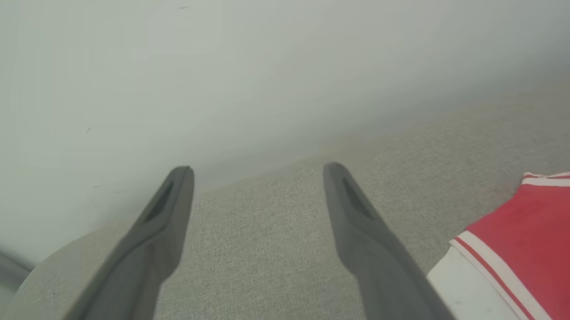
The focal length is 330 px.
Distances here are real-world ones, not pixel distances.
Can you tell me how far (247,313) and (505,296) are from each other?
18.7 cm

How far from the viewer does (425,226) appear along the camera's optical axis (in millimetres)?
277

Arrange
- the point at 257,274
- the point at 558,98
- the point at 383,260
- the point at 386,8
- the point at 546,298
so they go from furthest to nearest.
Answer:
the point at 386,8 → the point at 558,98 → the point at 257,274 → the point at 546,298 → the point at 383,260

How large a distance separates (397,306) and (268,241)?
0.249 metres

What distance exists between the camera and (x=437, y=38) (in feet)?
1.560

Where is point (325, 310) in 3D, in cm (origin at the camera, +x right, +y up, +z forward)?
(3.0, -11.3, 25.0)

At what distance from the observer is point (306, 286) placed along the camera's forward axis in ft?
0.873

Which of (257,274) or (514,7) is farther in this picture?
(514,7)

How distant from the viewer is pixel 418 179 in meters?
0.313

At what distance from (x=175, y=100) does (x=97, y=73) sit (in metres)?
0.098

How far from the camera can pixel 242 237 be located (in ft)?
1.038

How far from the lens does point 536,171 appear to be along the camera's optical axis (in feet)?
0.944

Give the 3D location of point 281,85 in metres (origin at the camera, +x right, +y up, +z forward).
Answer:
(-0.006, 0.106, 0.459)

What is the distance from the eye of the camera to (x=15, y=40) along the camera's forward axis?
345 millimetres

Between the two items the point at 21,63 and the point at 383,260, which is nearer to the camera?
the point at 383,260

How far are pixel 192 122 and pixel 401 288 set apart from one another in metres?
0.439

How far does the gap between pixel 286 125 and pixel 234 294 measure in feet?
0.925

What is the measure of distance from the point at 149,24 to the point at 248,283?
305 mm

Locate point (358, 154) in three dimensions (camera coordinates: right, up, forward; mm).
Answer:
(78, 6, 356)

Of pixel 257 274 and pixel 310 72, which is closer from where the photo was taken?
pixel 257 274

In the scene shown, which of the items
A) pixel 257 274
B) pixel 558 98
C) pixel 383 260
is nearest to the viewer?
pixel 383 260

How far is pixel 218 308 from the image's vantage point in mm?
271

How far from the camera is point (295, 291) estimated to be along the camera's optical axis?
0.265 m
